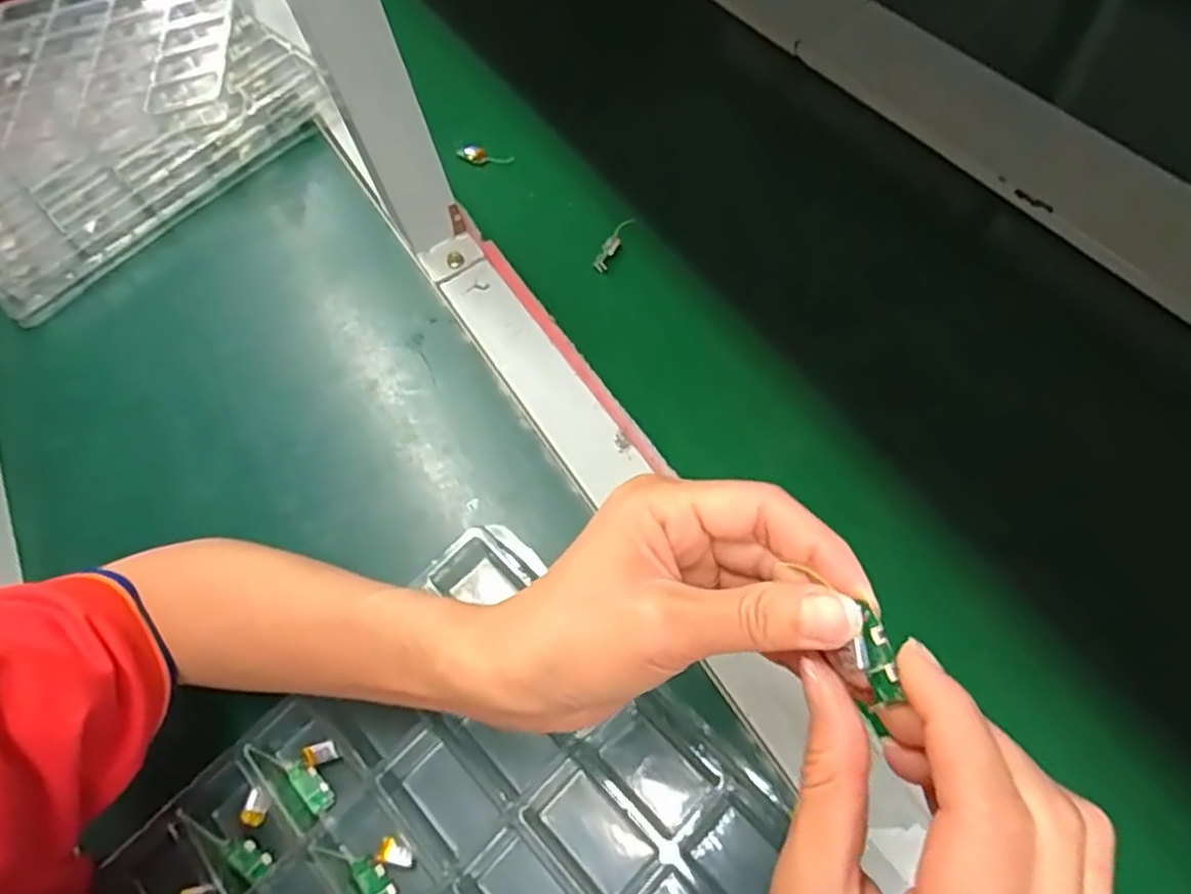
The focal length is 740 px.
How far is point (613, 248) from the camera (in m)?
0.516
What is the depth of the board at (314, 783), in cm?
35.3
